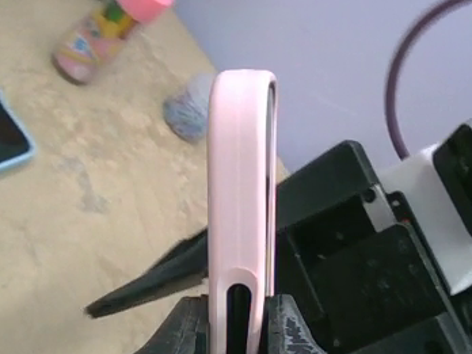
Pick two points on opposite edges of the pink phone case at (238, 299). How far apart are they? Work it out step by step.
Real size ≈ 1.1 cm
Opposite edges: (209, 299), (264, 299)
Apparent size = 264 − 209 = 55 px
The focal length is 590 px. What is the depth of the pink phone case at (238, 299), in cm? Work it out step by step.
Depth = focal length × real size ÷ apparent size = 590 × 1.1 ÷ 55 = 11.8 cm
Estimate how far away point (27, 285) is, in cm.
39.4
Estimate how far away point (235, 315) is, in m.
0.120
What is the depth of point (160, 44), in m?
0.705
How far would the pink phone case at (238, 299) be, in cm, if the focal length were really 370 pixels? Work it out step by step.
Depth = focal length × real size ÷ apparent size = 370 × 1.1 ÷ 55 = 7.4 cm
